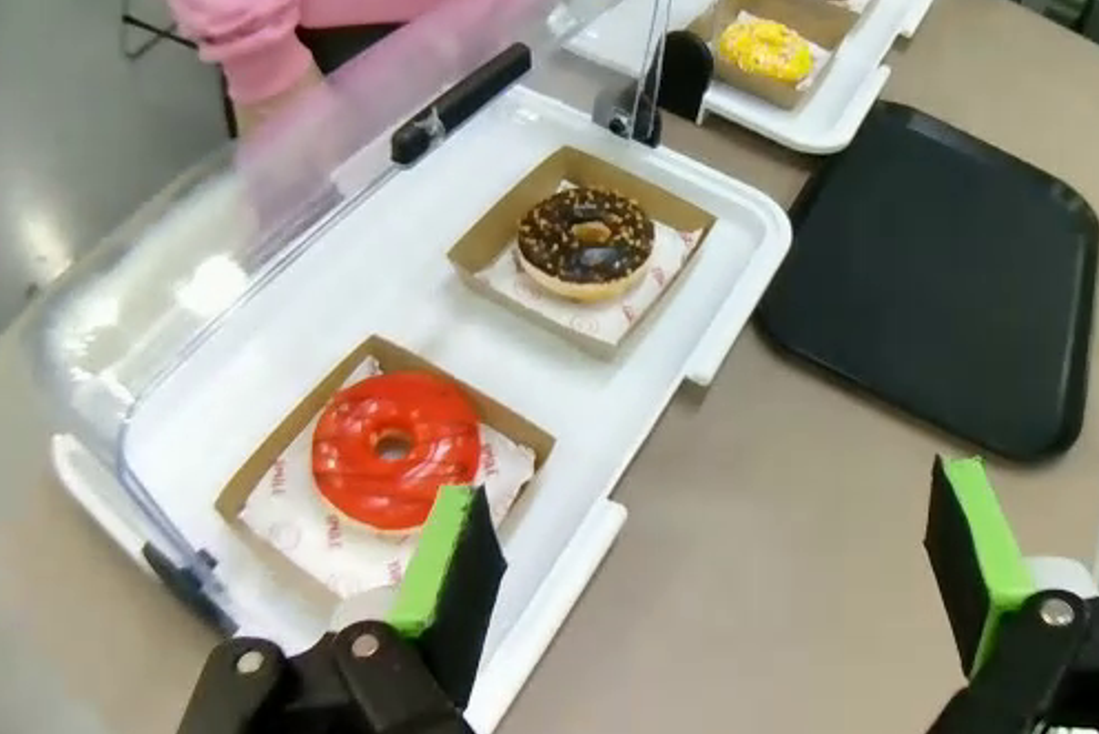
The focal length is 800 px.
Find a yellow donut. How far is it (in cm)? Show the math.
Position in the image: (763, 47)
Edge pixels: (720, 36), (812, 60)
Size in pixels = √((812 − 720)² + (60 − 36)²) = 95 px
Real size ≈ 9.2 cm
Distance = focal length × real size / size in pixels = 800 × 9.2 / 95 = 77.5 cm
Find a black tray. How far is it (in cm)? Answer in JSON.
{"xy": [936, 282], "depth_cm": 61.4}
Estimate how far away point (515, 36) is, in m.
0.411
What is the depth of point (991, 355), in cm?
57.1
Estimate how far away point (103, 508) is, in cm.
35.1
